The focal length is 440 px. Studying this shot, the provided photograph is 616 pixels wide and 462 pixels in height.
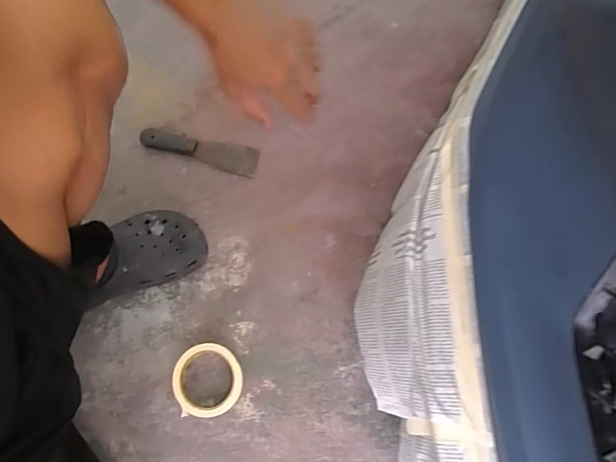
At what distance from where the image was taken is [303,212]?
703mm

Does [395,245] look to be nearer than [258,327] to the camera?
Yes

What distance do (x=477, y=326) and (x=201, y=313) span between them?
0.38 meters

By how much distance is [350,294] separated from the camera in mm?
653

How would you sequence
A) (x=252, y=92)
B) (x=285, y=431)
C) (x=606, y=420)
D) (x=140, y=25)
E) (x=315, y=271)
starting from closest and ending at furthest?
(x=606, y=420), (x=252, y=92), (x=285, y=431), (x=315, y=271), (x=140, y=25)

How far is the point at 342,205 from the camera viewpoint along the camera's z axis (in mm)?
706

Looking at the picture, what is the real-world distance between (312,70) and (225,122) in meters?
0.31

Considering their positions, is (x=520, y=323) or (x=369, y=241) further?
(x=369, y=241)

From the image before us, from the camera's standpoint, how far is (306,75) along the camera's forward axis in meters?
0.45

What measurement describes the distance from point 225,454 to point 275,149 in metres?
0.48

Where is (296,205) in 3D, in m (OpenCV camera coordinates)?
(-0.021, -0.040, 0.708)

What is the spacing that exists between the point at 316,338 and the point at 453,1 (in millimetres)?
647

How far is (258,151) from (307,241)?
0.17 meters

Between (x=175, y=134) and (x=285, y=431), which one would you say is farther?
(x=175, y=134)

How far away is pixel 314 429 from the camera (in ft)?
1.93

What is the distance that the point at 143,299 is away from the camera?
2.096ft

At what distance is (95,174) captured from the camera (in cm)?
39.4

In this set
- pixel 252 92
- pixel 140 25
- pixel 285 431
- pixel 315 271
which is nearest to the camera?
pixel 252 92

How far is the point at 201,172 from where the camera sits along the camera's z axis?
0.72 meters

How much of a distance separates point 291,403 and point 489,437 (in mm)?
269

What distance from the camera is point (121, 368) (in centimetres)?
60.9

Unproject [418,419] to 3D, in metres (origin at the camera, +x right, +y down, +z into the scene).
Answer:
(0.117, 0.203, 0.469)

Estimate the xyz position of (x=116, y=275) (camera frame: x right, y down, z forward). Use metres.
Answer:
(-0.270, 0.063, 0.585)
